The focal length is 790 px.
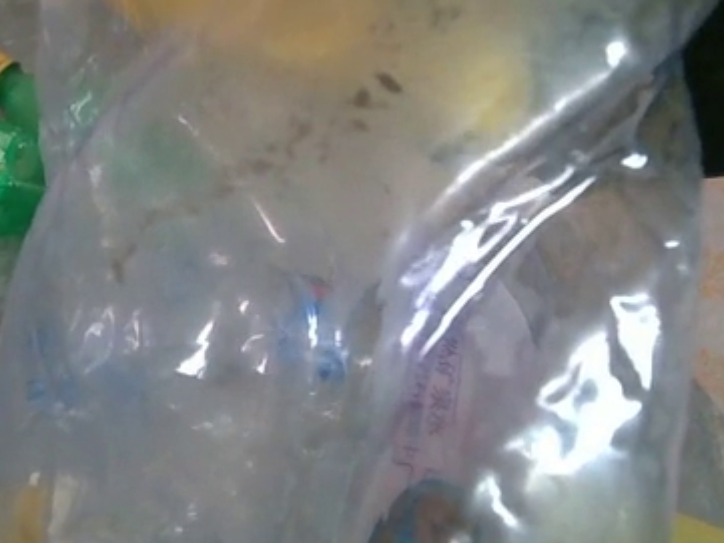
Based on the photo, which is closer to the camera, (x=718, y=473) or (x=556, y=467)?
(x=556, y=467)

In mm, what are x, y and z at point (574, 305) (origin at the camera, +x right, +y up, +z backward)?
(18, -3, -69)

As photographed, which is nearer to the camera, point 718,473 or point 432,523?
point 432,523

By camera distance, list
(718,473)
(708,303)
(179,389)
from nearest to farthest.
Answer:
1. (179,389)
2. (718,473)
3. (708,303)

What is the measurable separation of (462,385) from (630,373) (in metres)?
0.01

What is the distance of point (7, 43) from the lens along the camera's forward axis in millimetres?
501

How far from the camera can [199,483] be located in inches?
2.37

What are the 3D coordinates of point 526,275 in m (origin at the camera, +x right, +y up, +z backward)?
(0.014, 0.000, -0.070)

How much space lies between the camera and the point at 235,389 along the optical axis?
6.3 cm

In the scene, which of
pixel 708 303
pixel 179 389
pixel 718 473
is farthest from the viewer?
pixel 708 303

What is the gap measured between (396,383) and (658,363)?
0.02 meters

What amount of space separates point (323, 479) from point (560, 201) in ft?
0.10

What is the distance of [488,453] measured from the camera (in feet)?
0.21

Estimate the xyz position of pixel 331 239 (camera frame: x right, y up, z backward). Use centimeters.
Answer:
(-0.3, 0.3, -6.7)

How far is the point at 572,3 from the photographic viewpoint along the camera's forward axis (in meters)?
0.07

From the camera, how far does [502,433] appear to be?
0.215 ft

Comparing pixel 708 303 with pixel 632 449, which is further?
pixel 708 303

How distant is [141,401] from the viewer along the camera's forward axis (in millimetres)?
62

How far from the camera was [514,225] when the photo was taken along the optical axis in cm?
7.1

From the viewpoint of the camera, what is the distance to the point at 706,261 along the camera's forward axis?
28.43 inches

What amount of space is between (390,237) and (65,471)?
32mm

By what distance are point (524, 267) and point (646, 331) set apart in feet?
0.04

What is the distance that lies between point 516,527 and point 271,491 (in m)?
0.02
